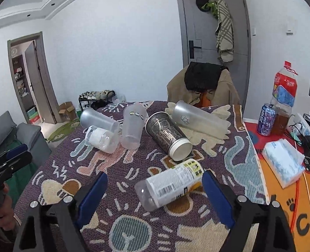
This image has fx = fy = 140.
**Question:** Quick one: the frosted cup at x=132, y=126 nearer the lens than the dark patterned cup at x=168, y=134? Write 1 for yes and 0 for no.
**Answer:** 0

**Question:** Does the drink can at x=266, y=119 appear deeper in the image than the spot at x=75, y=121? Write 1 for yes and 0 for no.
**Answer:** 0

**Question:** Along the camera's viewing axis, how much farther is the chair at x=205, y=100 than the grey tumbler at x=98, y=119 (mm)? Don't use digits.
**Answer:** four hundred eighty-seven millimetres

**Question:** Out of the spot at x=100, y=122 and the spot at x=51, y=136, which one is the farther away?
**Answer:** the spot at x=51, y=136

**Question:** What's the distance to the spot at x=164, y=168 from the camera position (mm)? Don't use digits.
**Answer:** three hundred twenty-four millimetres

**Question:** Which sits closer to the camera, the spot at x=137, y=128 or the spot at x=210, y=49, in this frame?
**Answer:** the spot at x=137, y=128

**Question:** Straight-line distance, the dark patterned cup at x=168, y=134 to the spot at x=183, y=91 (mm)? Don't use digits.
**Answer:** seven hundred ninety-four millimetres

